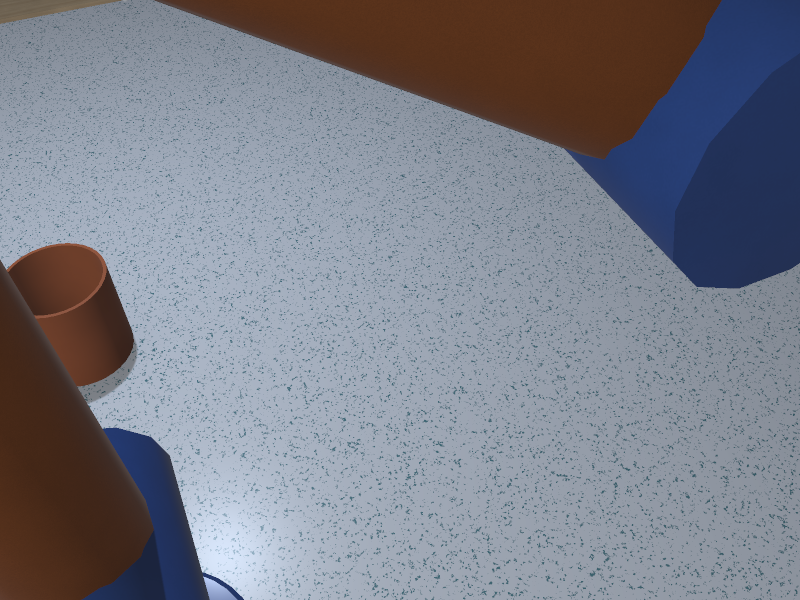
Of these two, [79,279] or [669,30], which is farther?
[79,279]

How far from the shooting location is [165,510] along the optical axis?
0.426 metres

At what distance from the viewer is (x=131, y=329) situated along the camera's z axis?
774mm

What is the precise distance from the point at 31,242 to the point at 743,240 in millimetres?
785

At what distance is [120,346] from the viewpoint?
0.738 metres

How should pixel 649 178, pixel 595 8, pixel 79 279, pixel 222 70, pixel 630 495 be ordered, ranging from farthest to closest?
pixel 222 70 → pixel 79 279 → pixel 630 495 → pixel 649 178 → pixel 595 8

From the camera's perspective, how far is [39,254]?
2.371 feet

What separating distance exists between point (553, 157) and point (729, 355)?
325mm

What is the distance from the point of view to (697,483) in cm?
65.6

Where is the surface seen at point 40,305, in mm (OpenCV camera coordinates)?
(-333, 5, 752)

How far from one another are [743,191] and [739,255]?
3.2 cm

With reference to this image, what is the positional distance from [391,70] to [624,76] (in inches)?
2.62

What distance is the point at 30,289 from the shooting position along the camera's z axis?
734 mm

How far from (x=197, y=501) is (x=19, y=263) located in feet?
0.872

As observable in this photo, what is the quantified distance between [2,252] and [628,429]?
0.656m

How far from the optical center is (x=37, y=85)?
107.6cm

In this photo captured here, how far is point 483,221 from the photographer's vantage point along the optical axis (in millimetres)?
877

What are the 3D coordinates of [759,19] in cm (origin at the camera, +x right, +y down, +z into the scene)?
(10.0, -7.8, 22.6)

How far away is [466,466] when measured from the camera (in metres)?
0.670

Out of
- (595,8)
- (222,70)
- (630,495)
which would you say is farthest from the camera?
(222,70)

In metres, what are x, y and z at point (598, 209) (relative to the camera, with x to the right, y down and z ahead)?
(0.217, -0.099, 0.888)

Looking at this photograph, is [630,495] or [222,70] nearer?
[630,495]

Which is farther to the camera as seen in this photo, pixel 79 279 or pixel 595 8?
pixel 79 279
